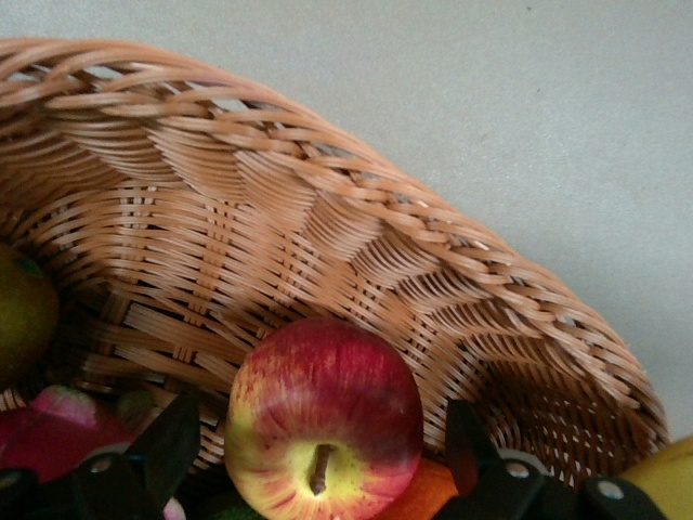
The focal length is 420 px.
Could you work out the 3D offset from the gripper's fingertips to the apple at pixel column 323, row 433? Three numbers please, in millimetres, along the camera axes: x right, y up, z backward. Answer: (2, 10, 34)
